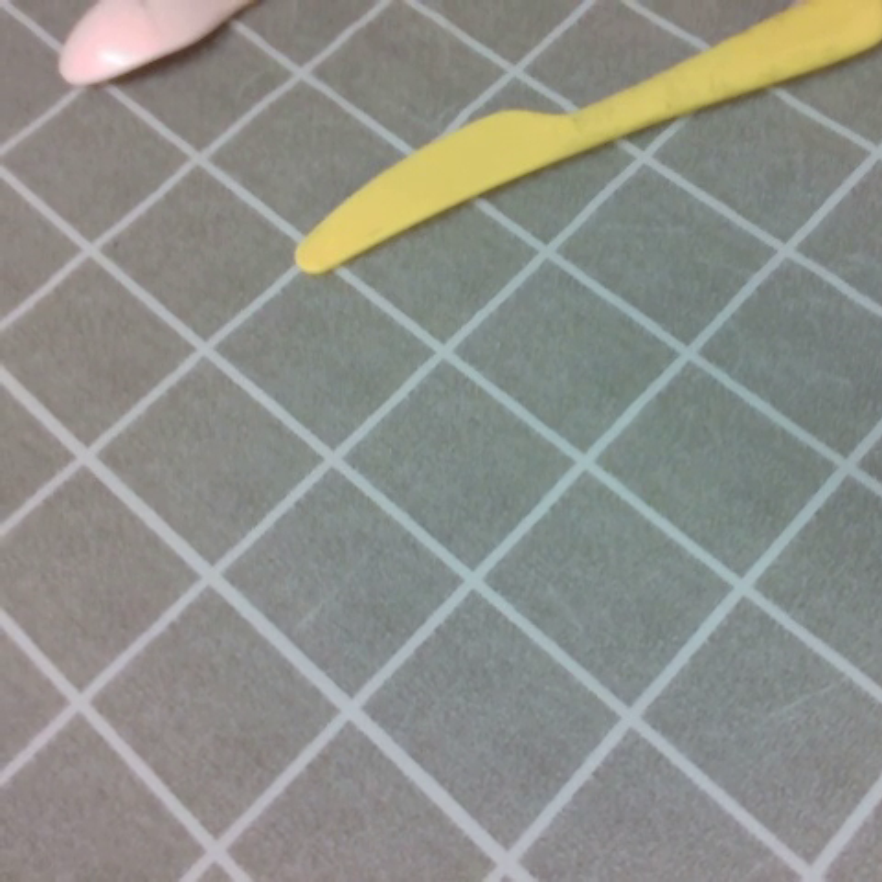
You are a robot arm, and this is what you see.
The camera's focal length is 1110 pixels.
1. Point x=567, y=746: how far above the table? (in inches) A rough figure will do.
0
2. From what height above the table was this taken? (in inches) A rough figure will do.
10
